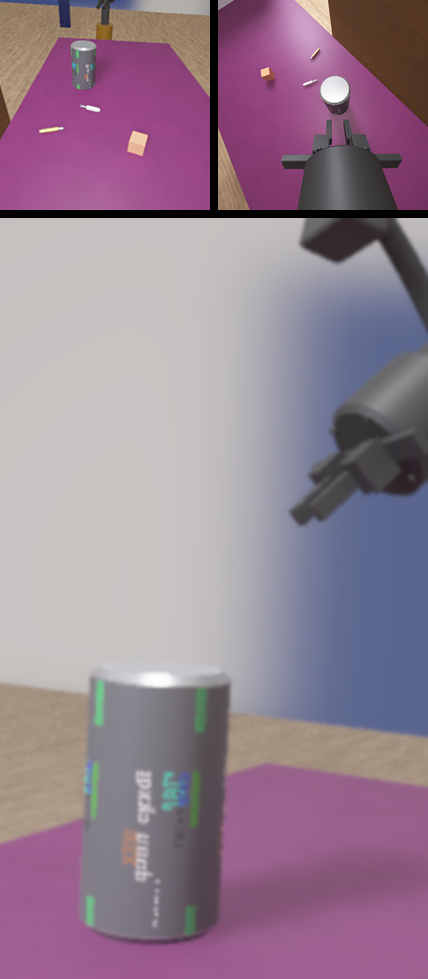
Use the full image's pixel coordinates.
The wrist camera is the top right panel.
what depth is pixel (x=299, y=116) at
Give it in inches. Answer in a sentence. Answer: The depth of pixel (x=299, y=116) is 14.1 inches.
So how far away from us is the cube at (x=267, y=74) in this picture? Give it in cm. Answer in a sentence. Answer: The distance from the camera to the cube at (x=267, y=74) is 38.7 centimeters.
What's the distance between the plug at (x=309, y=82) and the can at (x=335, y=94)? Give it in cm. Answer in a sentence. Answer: Measured in 3D, the distance from the plug at (x=309, y=82) to the can at (x=335, y=94) is 17.2 centimeters.
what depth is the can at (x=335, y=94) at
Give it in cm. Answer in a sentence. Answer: Measured from the camera, the can at (x=335, y=94) is 22.5 centimeters away.
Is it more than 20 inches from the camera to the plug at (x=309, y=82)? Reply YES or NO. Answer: NO
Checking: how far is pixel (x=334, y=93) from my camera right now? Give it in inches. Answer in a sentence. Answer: The range from the camera to pixel (x=334, y=93) is 8.9 inches.
